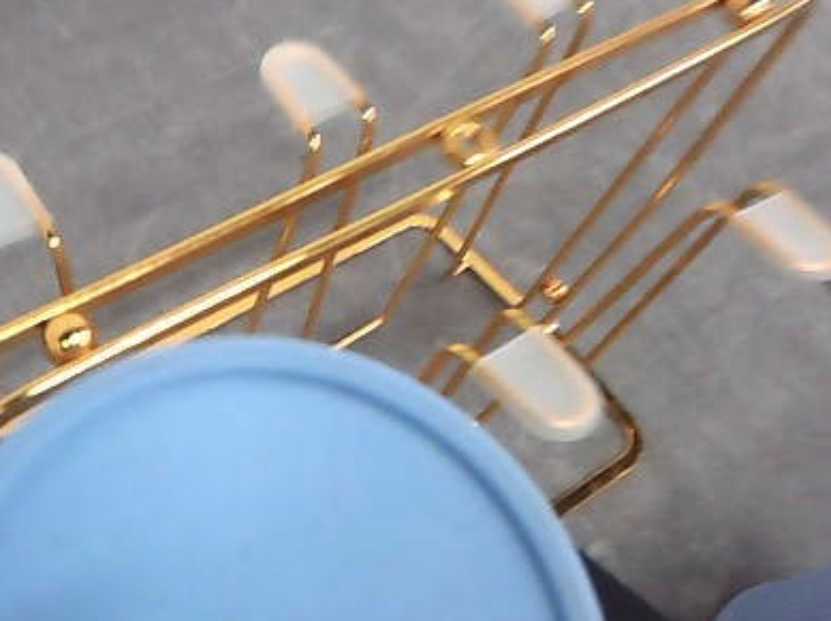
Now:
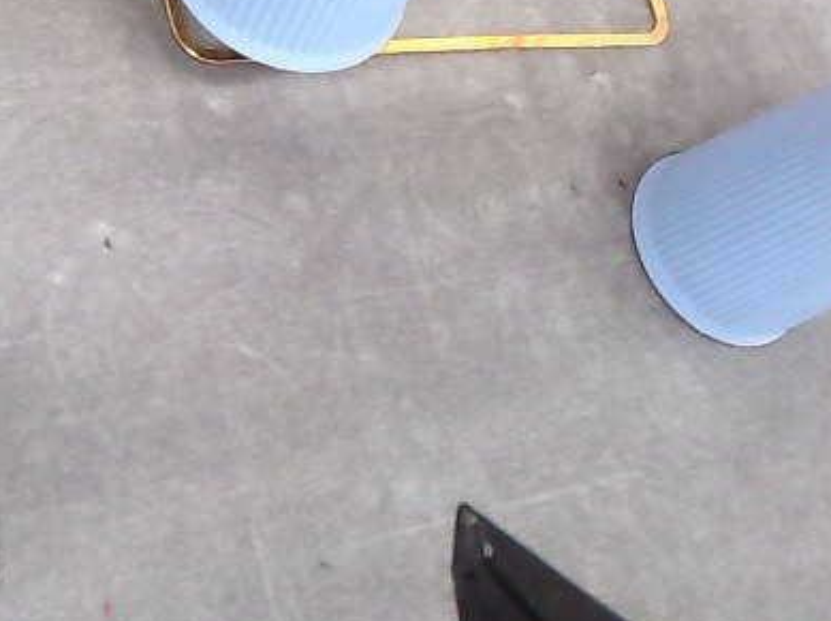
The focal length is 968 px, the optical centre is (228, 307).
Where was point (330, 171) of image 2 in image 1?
out of view
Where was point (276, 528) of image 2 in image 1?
out of view
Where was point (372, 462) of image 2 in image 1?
out of view
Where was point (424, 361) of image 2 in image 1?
out of view
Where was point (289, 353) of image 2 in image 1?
out of view
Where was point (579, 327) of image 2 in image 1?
out of view
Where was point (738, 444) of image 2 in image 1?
out of view
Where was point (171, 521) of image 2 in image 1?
out of view
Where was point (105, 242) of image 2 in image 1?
out of view
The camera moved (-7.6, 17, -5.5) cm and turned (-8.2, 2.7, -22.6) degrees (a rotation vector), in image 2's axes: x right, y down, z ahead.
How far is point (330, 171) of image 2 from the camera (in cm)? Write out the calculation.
Same point in image 1: out of view, so can't triangulate
Estimated depth ≈ 35.1 cm
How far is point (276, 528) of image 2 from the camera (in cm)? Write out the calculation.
Same point in image 1: out of view, so can't triangulate
Estimated depth ≈ 30.0 cm
